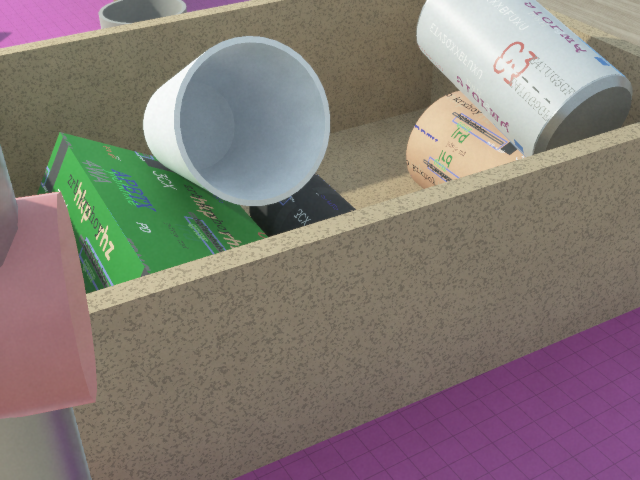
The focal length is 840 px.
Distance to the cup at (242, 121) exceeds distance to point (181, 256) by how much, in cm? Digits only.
11.1
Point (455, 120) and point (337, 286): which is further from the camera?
point (455, 120)
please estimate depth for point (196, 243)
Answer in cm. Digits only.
41.7
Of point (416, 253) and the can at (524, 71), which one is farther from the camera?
can at (524, 71)
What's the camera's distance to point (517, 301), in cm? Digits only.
44.0
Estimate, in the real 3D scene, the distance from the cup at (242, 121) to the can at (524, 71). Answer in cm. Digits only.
16.6
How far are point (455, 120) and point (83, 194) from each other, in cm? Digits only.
24.4
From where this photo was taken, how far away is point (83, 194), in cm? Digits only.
43.4
